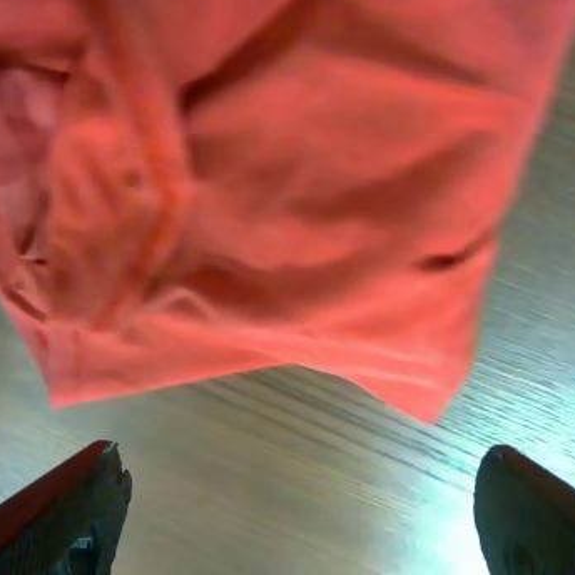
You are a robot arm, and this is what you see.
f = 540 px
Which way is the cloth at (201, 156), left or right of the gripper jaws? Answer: left
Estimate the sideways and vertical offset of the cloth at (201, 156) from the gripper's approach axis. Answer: left: 1.6 inches; up: 0.9 inches
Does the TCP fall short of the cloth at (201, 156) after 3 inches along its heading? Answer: yes
